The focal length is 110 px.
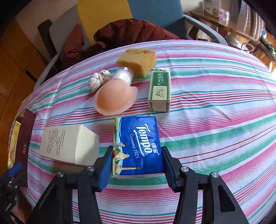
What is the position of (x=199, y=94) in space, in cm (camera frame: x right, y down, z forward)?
(10.8, -4.6, 15.8)

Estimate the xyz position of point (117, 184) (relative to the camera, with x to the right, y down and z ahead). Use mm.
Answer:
(-28, 89, 126)

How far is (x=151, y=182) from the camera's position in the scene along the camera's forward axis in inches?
4.71

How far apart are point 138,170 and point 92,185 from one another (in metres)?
0.048

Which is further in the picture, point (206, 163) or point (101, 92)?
point (101, 92)

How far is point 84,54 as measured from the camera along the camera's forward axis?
0.466 meters

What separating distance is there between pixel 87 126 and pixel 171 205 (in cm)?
18.3

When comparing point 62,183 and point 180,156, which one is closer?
point 62,183

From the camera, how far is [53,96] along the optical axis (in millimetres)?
258

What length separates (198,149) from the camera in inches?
4.86

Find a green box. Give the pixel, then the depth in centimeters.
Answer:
(159, 90), 14.2 centimeters

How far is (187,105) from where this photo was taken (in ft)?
0.507

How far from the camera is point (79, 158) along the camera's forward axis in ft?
0.339

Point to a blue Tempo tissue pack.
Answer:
(138, 144)

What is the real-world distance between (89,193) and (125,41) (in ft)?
1.642

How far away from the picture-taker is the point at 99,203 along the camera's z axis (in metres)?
0.115

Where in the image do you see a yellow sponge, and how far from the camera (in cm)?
(138,60), 17.2 cm

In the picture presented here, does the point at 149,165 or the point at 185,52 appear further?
the point at 185,52

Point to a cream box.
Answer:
(68, 144)

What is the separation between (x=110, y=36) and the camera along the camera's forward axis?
359 millimetres

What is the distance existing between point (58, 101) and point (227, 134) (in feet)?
1.272
